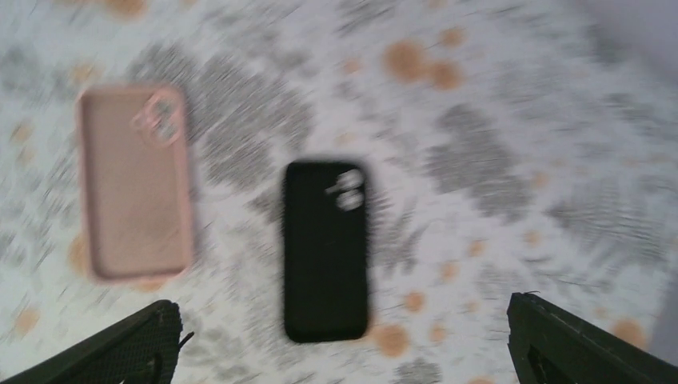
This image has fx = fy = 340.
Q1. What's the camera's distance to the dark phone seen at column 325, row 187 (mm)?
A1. 298 millimeters

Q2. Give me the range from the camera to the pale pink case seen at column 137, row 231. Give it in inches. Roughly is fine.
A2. 11 inches

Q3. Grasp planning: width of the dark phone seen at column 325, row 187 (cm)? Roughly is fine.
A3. 7 centimeters

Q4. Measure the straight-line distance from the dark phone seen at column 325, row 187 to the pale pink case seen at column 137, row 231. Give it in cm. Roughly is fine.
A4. 15 centimeters

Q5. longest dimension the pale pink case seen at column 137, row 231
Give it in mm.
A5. 154 millimeters

